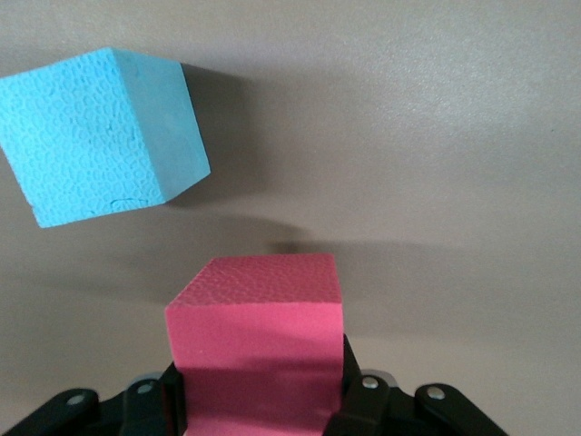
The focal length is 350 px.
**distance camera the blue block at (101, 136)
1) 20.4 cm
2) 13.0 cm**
2

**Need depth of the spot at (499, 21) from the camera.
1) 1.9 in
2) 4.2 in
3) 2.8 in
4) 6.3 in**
4

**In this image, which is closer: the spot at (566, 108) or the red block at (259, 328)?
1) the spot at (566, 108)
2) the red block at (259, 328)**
2

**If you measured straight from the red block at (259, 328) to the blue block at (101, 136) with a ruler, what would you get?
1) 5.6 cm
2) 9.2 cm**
2

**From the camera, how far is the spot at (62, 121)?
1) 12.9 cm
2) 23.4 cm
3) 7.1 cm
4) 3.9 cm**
1

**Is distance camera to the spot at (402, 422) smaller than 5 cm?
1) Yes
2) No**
2

